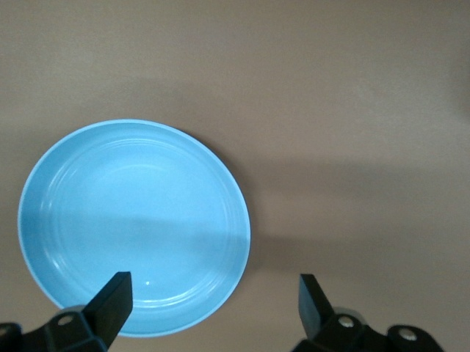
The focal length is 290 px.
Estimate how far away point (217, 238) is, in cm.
26.2
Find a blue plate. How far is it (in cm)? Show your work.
Location: (134, 224)
Endpoints: (28, 178), (242, 274)
Span in pixels = √((242 - 28)² + (274 - 178)²) = 235 px
Physical span ≈ 19.8 cm
Distance from the camera = focal length · physical span / span in pixels = 290 · 19.8 / 235 = 24.4 cm
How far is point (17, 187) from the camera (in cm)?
26.0
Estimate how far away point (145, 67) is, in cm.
24.3
